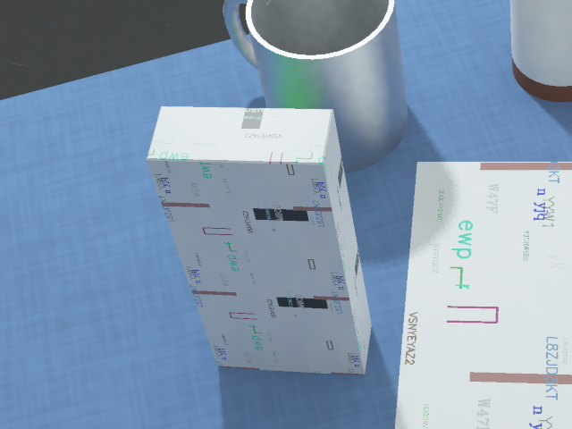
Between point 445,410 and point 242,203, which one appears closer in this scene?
point 242,203

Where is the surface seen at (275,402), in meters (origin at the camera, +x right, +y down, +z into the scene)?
(-0.006, 0.106, 0.804)

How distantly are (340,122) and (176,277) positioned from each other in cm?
13.6

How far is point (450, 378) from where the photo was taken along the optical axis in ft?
2.62

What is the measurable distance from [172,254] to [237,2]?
16.1 cm

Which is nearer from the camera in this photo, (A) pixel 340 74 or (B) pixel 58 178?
(A) pixel 340 74

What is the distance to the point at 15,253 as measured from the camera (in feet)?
2.95

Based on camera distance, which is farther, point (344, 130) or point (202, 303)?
point (344, 130)

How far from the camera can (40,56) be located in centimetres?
210.7

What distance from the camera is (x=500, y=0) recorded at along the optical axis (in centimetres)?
97.2

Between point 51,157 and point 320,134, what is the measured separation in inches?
12.67

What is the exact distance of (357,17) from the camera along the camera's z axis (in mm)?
904

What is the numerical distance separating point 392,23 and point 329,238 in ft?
0.61

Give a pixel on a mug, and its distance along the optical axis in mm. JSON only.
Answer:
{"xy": [332, 78], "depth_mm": 831}

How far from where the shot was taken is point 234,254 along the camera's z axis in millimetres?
729

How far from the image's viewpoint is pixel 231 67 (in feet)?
3.18

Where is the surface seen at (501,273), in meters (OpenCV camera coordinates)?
(0.126, 0.034, 0.835)

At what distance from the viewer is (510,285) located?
829 millimetres
